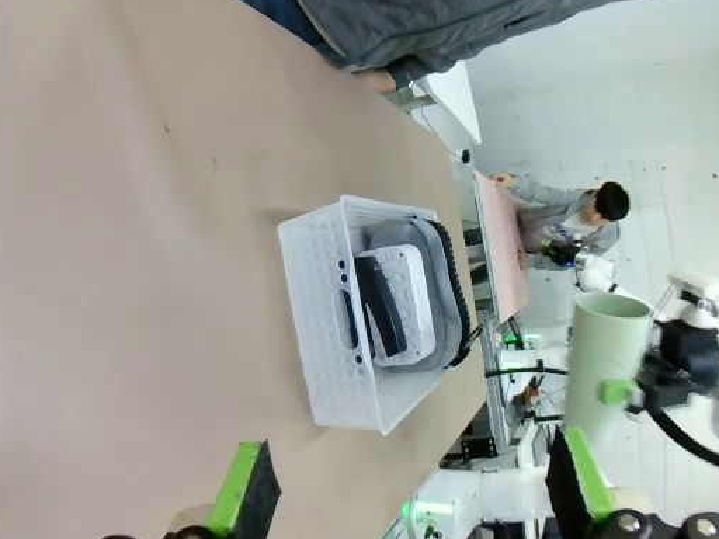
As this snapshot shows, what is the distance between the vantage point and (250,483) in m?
0.121

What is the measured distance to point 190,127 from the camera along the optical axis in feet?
1.246

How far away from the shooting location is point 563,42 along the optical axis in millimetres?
2904

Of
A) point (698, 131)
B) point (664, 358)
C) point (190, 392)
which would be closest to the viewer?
point (190, 392)

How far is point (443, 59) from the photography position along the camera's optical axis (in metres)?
0.692

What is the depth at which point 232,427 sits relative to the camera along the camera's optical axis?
1.220 feet

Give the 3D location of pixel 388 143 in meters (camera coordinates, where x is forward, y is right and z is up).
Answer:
(0.792, 0.045, 0.200)

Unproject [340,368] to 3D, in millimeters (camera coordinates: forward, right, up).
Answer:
(453, -17, -89)

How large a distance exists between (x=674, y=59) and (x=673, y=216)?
1145 millimetres

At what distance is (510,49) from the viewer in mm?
3061

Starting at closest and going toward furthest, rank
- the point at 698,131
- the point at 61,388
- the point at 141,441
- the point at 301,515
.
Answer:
the point at 61,388
the point at 141,441
the point at 301,515
the point at 698,131

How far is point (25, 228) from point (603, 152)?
3655mm

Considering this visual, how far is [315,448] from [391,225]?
0.931 ft

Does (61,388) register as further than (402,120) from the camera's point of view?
No

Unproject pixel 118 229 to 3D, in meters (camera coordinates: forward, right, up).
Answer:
(0.303, -0.155, 0.027)

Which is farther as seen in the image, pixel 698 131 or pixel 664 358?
pixel 698 131

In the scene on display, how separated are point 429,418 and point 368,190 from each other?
0.367m

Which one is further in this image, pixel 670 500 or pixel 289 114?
pixel 670 500

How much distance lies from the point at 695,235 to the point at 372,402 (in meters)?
3.434

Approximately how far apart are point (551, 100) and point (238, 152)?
352.8 cm

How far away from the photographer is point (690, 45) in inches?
105.41

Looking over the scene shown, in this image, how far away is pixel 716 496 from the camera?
283.6cm

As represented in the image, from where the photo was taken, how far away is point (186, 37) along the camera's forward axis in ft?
1.256
